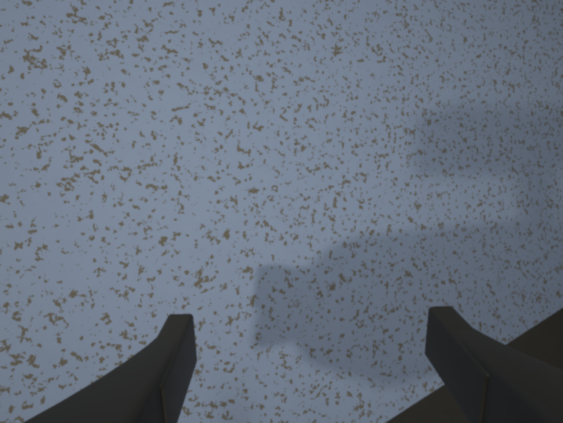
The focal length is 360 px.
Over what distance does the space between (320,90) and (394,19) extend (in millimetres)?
69

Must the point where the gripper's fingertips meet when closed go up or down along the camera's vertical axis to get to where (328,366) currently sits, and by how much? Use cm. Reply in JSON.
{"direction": "down", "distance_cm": 3.9}

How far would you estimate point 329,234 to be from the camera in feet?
0.590

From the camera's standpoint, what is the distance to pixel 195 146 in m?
0.158

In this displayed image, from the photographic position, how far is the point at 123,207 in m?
0.145

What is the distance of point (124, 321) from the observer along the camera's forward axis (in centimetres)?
14.3

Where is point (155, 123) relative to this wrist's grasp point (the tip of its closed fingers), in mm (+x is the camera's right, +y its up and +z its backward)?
(-63, 75, -43)

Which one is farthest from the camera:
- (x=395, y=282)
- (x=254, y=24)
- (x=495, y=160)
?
(x=495, y=160)

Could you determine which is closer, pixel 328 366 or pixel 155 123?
pixel 155 123

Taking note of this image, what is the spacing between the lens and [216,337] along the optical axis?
156 millimetres

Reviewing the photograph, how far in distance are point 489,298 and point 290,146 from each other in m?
0.156

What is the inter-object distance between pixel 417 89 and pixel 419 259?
0.098 metres

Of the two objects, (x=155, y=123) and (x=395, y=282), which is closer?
(x=155, y=123)

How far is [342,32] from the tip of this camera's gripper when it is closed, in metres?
0.158

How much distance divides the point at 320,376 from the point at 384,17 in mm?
196

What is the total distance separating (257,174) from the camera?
168mm

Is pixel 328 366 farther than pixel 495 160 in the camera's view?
No

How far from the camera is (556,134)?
0.252m

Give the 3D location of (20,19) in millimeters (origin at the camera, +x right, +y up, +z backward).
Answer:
(-100, 73, -136)

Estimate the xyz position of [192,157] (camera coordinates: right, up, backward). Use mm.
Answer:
(-39, 24, -157)

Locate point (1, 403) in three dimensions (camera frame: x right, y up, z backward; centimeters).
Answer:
(-9.9, -6.8, -12.6)

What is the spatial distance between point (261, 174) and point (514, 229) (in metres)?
0.174

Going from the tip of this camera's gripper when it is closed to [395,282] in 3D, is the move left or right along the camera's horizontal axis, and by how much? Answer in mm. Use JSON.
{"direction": "right", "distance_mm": 52}

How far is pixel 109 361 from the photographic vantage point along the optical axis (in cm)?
14.0

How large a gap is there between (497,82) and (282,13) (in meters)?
0.152

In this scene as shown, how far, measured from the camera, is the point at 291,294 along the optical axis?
170 mm

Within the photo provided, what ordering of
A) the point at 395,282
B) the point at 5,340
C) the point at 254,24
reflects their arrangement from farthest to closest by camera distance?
1. the point at 395,282
2. the point at 254,24
3. the point at 5,340
